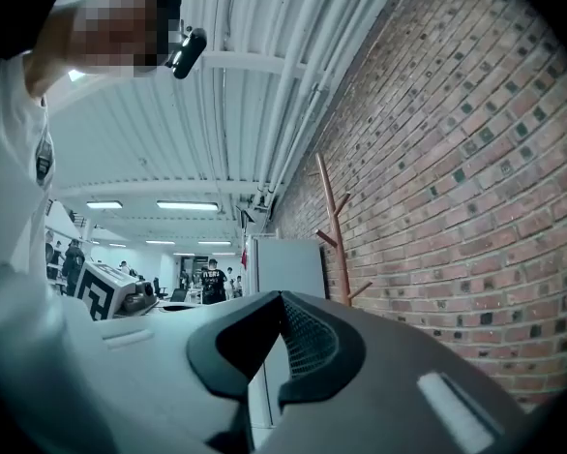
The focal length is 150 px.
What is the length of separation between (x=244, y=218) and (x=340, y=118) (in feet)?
8.89

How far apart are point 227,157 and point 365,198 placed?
2.13 metres

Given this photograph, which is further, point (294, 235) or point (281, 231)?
point (281, 231)

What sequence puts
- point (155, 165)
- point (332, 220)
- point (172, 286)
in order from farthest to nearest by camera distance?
point (172, 286) > point (155, 165) > point (332, 220)

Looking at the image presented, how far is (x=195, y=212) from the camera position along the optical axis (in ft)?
11.41

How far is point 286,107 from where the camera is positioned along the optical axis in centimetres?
130.6

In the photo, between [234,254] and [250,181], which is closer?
[250,181]

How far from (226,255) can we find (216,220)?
104.6 cm

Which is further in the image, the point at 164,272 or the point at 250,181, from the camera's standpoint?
the point at 164,272

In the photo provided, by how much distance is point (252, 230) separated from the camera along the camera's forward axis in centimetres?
393.0

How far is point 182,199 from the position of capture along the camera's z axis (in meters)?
3.04

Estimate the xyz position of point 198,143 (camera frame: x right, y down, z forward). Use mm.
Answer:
(-1227, -1203, 1772)

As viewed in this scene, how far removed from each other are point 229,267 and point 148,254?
2.82m

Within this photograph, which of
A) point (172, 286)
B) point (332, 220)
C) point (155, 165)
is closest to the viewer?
point (332, 220)

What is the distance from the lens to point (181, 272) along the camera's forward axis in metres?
3.79

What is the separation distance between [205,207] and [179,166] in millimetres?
897

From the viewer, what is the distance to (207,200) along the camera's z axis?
313.9cm

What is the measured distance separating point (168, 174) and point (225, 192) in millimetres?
1165

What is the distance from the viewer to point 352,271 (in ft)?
2.75

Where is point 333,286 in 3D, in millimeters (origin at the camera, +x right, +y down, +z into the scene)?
(377, 449, 1033)

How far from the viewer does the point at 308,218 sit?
150.4 cm

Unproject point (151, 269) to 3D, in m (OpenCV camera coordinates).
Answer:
(-4.091, 1.333, 3.529)

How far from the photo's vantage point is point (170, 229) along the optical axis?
370.7cm
